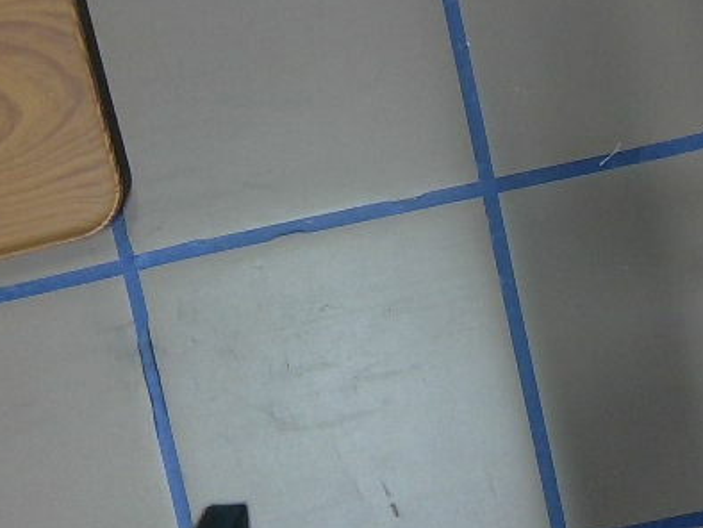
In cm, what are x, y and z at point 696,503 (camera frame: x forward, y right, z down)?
(52.4, 22.3, 15.6)

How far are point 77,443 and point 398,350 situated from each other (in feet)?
0.732

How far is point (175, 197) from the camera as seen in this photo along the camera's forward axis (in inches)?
21.73

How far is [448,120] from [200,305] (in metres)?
0.202

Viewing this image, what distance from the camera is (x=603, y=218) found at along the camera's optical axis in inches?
20.31

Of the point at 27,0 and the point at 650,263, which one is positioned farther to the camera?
the point at 27,0

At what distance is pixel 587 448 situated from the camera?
530 millimetres

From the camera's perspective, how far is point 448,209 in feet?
1.734

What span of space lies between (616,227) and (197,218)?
0.271 meters

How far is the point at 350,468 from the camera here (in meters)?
0.553

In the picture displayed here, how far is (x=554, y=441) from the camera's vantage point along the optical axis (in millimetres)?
533

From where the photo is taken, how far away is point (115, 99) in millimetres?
551

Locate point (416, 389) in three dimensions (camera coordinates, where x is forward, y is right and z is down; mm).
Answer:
(542, 43, 82)

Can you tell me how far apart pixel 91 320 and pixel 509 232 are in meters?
0.280

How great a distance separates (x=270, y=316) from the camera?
551 mm

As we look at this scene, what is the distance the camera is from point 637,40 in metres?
0.503

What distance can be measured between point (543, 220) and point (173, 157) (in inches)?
9.56

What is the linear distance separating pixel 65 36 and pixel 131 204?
116 mm

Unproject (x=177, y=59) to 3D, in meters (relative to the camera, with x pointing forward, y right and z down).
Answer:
(0.543, -0.112, -0.132)

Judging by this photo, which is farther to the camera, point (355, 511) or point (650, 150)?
point (355, 511)

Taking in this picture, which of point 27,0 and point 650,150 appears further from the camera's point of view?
point 27,0
